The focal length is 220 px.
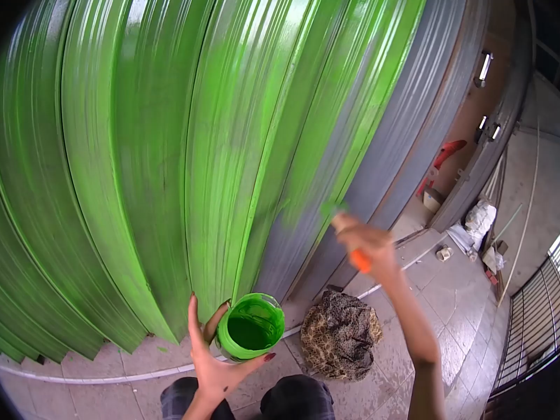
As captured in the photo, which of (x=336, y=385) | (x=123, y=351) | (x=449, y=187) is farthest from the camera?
(x=449, y=187)

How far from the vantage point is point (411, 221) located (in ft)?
4.702

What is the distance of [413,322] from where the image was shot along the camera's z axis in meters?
0.279

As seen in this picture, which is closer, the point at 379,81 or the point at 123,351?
the point at 379,81

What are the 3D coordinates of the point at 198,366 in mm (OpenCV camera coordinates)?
(-106, 197, 207)

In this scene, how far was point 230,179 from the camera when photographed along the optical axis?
280 mm

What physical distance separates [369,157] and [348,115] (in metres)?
0.157

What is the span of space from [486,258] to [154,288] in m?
2.335

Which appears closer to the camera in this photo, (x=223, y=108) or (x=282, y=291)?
(x=223, y=108)

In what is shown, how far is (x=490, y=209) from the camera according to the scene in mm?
1282

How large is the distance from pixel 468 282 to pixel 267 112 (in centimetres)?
179.6

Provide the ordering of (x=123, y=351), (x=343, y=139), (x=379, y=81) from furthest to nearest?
(x=123, y=351), (x=343, y=139), (x=379, y=81)

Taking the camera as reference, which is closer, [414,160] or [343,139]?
[343,139]

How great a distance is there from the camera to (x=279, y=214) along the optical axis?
43.4cm

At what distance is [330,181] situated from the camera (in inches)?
14.79

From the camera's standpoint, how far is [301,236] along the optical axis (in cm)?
45.6

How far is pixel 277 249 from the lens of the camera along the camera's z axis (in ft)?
1.599

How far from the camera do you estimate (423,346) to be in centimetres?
25.6

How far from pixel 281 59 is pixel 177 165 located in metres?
0.184

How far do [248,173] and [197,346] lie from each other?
23.1 centimetres

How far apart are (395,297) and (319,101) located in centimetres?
33.5

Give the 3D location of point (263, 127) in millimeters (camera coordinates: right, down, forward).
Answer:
(-19, -94, 235)

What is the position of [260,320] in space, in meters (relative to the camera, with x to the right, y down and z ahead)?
(-0.035, 0.186, 0.329)
